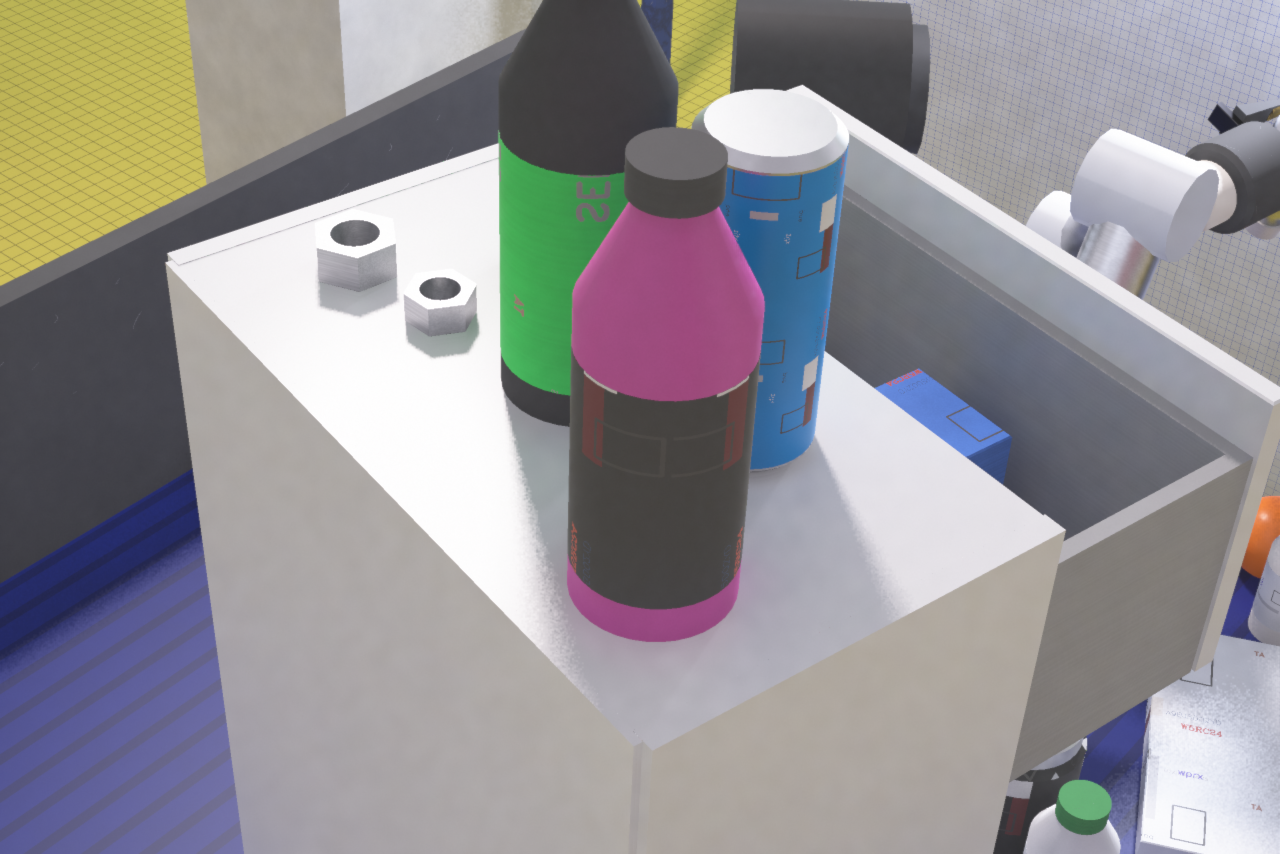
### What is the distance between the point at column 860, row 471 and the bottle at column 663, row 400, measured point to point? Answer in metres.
0.16 m

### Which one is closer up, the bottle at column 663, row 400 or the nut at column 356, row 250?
the bottle

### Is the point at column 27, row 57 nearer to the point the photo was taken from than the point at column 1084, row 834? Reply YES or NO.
NO

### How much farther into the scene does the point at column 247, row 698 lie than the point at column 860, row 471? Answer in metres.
0.22 m

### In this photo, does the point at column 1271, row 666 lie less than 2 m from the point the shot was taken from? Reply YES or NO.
YES

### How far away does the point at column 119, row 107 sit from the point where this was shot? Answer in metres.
3.37 m

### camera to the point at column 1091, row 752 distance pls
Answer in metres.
1.32 m

